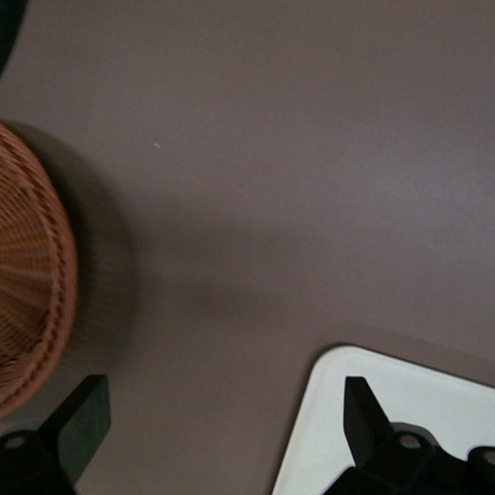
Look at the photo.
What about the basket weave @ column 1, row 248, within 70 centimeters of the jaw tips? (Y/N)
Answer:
Y
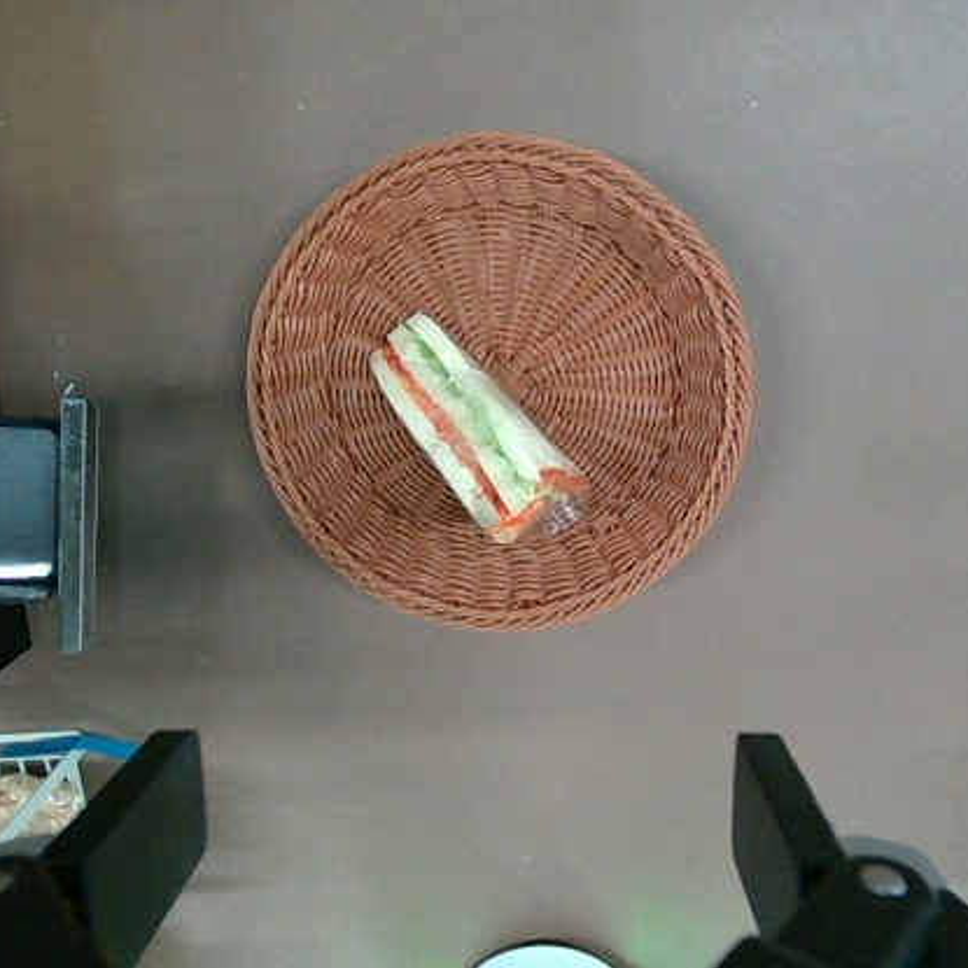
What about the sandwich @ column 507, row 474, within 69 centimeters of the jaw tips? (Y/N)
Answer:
Y
